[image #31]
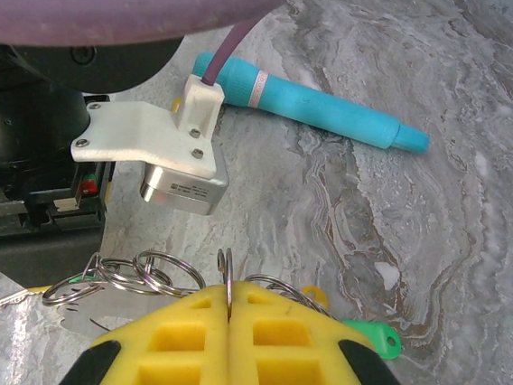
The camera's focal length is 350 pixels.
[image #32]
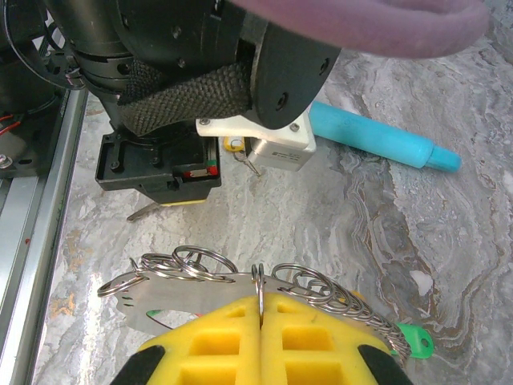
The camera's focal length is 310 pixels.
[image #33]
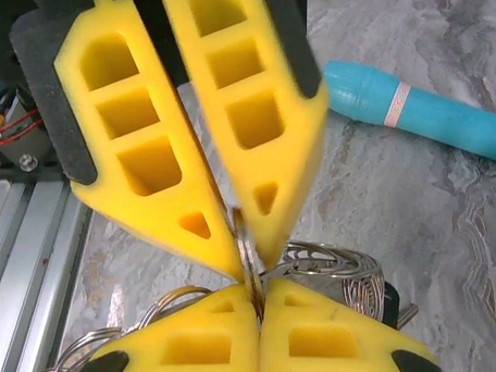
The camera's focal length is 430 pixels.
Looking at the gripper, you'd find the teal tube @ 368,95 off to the right in this shot.
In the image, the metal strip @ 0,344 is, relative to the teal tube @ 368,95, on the left.
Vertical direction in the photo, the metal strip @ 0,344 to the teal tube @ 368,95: up.
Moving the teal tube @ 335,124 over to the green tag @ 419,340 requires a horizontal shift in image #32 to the right.
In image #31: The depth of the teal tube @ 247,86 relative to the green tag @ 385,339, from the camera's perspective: farther.
